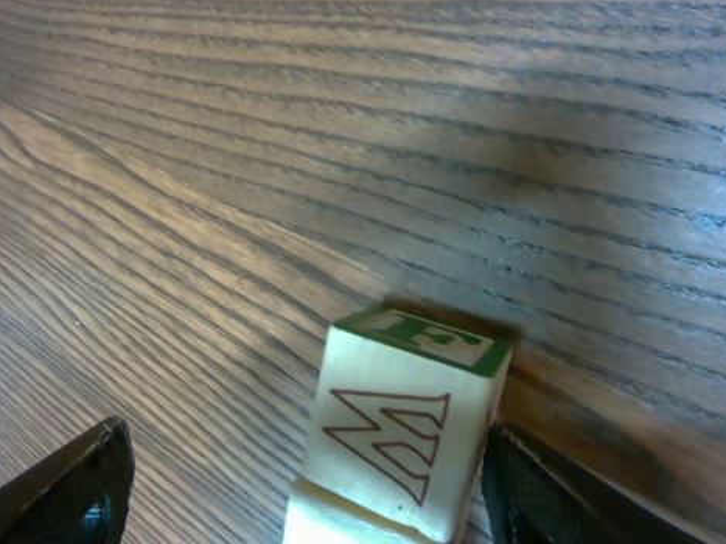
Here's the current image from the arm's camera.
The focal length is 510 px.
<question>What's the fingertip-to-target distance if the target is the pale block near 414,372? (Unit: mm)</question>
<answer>The pale block near 414,372 is 27 mm away.</answer>
